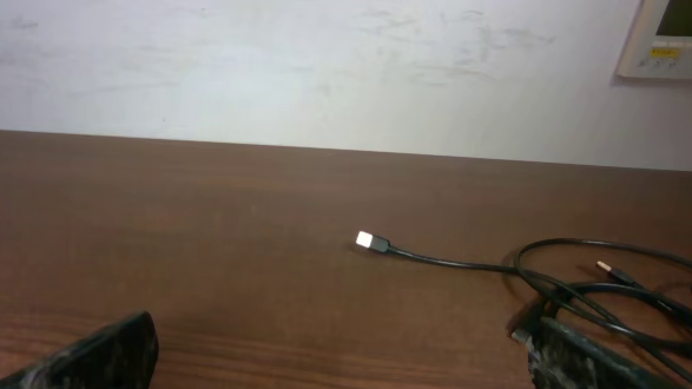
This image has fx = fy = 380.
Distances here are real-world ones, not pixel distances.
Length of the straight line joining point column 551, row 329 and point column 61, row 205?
Approximately 53.4 cm.
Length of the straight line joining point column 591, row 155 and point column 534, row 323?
Approximately 40.7 cm.
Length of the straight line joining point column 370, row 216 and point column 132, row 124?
Approximately 44.7 cm.
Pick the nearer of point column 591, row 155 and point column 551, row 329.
Point column 551, row 329.
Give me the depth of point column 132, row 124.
Approximately 63.4 cm.
